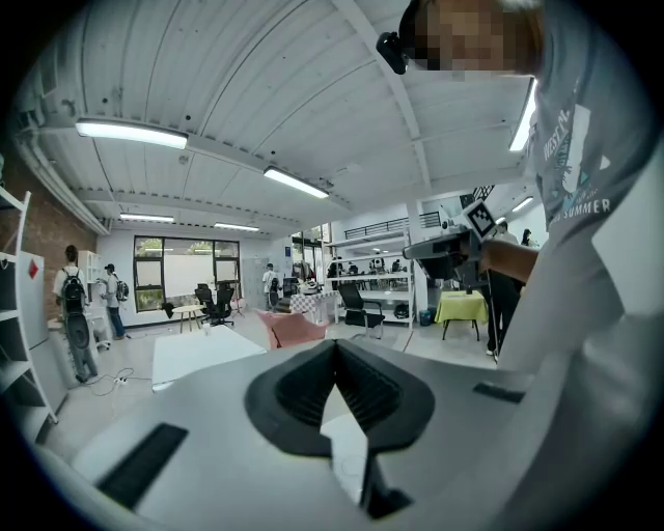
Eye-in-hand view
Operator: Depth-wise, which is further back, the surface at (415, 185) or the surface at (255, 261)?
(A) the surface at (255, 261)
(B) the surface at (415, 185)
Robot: A
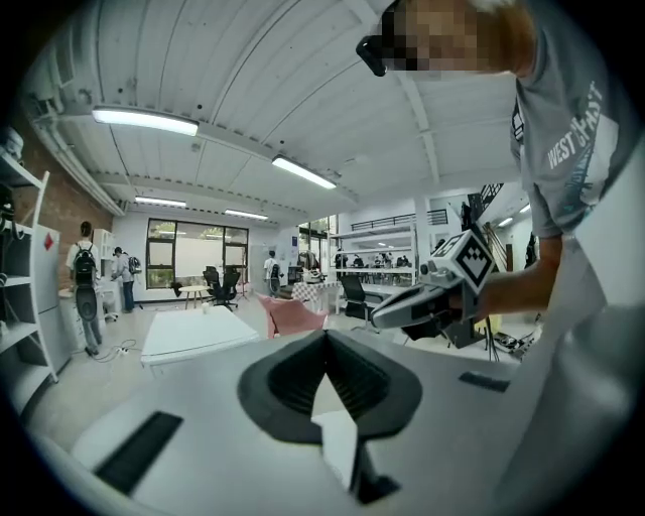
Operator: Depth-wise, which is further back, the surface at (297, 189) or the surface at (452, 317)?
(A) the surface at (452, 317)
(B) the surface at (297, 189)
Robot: B
